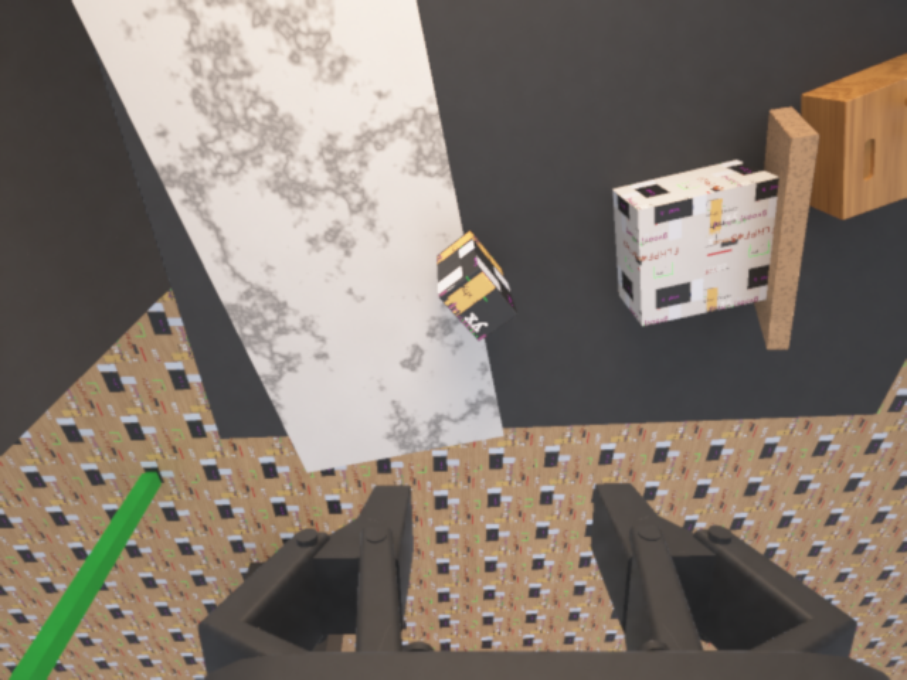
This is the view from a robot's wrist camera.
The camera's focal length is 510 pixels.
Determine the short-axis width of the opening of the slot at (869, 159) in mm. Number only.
8
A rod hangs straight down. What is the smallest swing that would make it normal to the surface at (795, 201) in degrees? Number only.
22
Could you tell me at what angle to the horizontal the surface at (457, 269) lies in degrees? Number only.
90
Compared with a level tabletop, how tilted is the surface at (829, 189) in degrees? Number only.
90
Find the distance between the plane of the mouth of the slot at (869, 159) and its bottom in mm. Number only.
4
